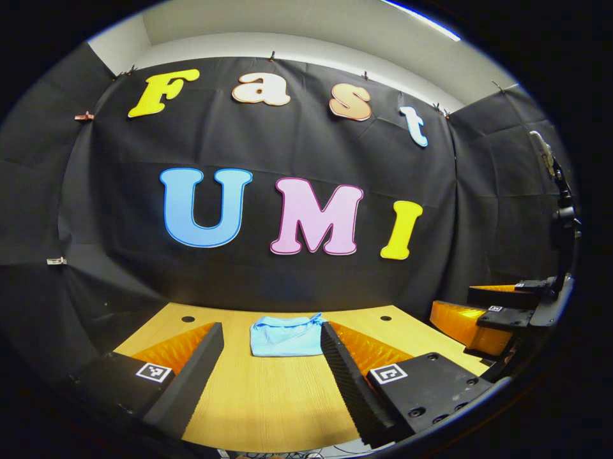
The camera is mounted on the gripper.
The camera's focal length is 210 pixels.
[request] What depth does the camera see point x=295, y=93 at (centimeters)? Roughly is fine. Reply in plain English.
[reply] From where the picture was taken, point x=295, y=93 is about 71 cm away.
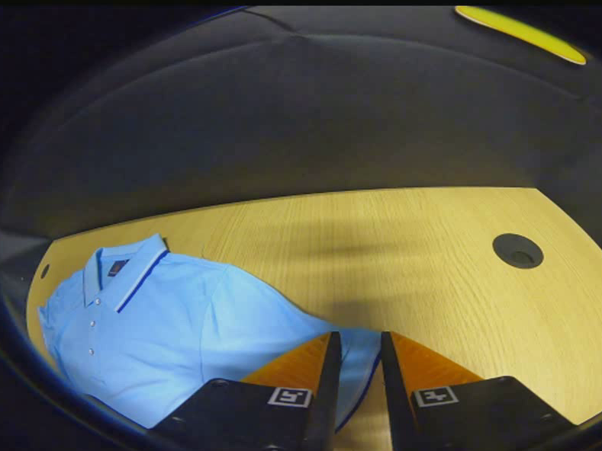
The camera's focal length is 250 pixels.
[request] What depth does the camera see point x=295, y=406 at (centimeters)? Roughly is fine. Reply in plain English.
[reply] From where the picture was taken, point x=295, y=406 is about 6 cm away.
